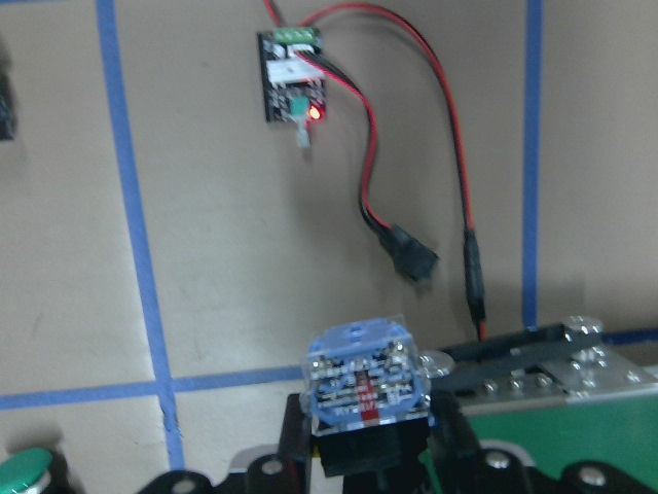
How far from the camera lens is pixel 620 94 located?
287mm

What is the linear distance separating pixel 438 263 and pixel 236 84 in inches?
6.34

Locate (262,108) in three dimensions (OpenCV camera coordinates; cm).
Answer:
(-4.0, -8.1, 27.4)

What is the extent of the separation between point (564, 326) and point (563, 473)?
0.642 feet

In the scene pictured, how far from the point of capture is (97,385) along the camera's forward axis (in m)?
0.300

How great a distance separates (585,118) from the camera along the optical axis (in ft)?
0.946

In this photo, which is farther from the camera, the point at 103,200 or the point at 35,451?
the point at 35,451

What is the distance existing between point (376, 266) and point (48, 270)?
197 mm

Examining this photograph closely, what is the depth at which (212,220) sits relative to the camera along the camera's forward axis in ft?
0.934

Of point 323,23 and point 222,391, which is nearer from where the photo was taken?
point 323,23

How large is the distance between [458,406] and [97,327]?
23.5 centimetres

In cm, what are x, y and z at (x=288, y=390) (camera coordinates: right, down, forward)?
(-2.8, 9.2, 30.9)

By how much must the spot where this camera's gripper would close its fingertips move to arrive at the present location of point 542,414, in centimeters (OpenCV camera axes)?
(9.6, 2.8, 8.6)

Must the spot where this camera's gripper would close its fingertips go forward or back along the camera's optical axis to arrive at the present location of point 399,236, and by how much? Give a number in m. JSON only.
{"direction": "forward", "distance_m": 0.122}

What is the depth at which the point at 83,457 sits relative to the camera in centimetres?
30.9

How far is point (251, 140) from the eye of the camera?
0.277 m

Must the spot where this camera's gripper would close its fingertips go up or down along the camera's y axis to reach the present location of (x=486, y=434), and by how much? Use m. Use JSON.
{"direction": "down", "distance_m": 0.039}

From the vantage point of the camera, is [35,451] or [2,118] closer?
[2,118]

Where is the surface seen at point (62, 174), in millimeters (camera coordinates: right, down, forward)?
(-155, -43, 274)

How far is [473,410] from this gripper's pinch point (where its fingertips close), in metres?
0.105

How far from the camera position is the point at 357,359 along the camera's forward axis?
0.133 meters

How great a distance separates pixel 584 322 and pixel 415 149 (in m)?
0.141

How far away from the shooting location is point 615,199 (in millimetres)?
299

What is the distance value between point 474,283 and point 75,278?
0.795 ft

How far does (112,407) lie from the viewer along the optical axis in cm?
30.4
